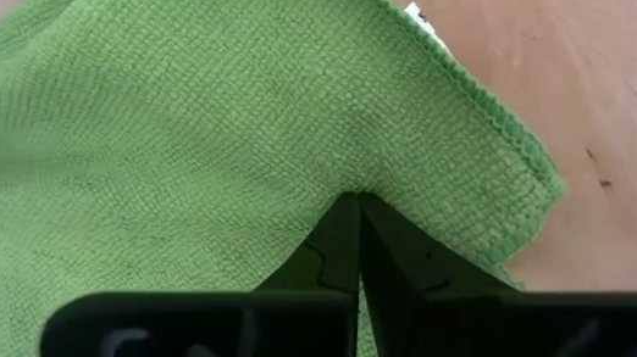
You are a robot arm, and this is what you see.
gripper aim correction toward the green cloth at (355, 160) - 2 mm to the left, 14 mm up
